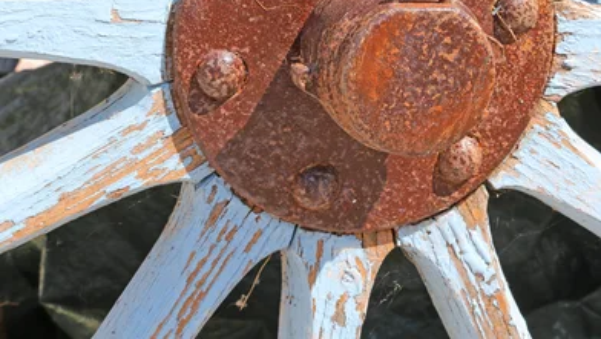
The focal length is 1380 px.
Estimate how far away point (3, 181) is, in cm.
64.9
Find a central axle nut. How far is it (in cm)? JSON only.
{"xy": [397, 63], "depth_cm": 63.7}
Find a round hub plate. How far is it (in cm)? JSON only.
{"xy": [285, 3], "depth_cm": 67.2}
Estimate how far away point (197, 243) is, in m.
0.695
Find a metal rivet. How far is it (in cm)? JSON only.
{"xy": [515, 13], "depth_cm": 70.5}
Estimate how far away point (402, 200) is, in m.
0.715
